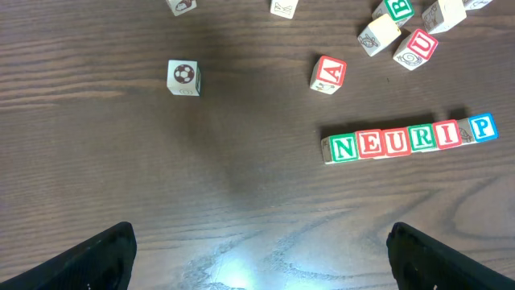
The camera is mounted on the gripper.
| TCP line-up move for the cube @ (381, 31) | Right: 13.8 centimeters, up: 5.8 centimeters |
| the cube @ (381, 31) approach depth from the fingertips | 25.1 centimeters |
